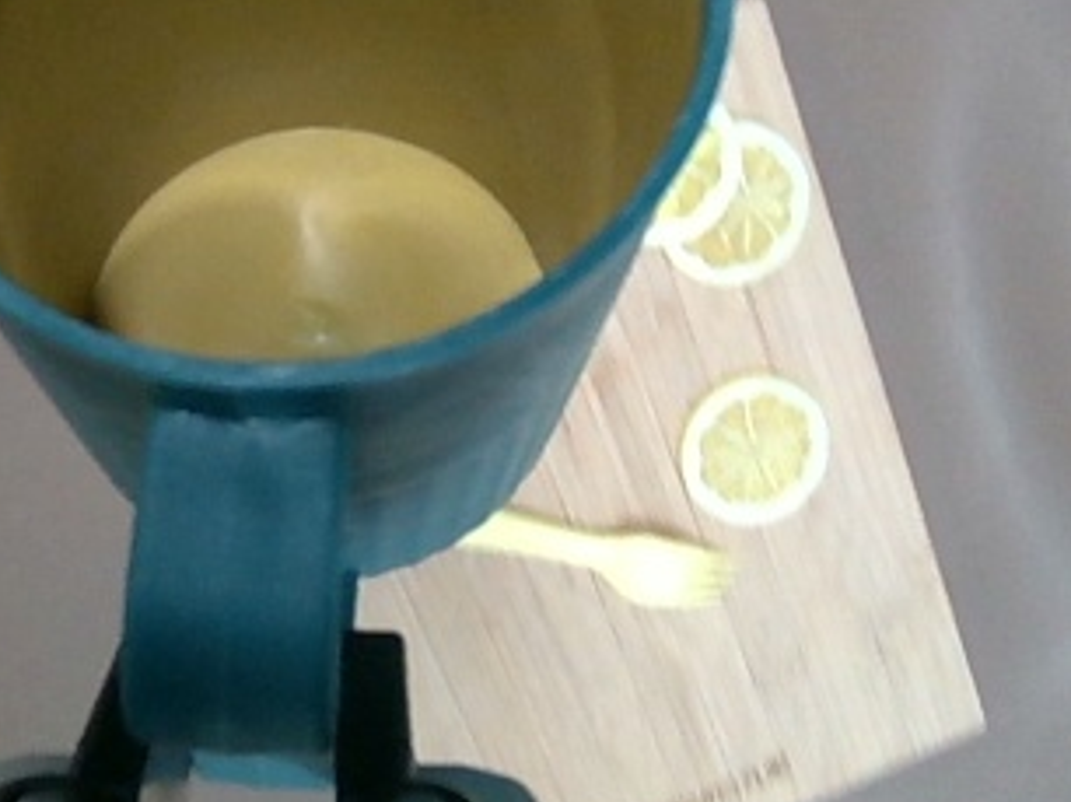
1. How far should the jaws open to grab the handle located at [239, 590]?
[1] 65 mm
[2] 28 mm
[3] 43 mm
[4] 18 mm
4
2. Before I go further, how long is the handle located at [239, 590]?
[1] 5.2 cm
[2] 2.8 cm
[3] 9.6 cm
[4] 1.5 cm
2
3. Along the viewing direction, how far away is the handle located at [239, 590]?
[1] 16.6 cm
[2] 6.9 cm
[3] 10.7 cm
3
